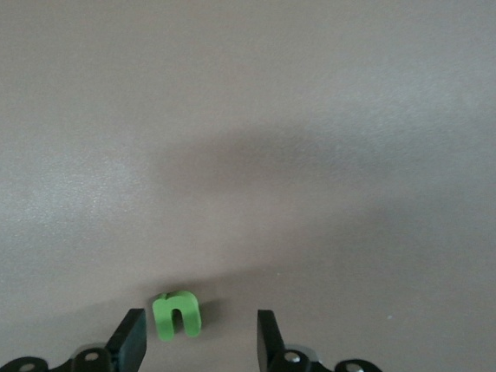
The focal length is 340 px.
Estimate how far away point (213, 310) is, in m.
0.189
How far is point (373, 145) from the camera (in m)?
0.183
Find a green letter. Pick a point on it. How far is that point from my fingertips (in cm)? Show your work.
Where the fingertips would meet: pixel (200, 338), depth: about 16.4 cm
Green letter: pixel (182, 301), depth: about 18.0 cm
Ahead = object depth - fingertip depth = 18.0 - 16.4 = 1.6 cm
Right of the fingertips: about -1.0 cm
Down from the fingertips: about -1.4 cm
Straight-line distance = sqrt(ahead^2 + right^2 + down^2) = sqrt(1.6^2 + (-1.0)^2 + (-1.4)^2) = 2.3 cm
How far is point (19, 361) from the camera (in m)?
0.107
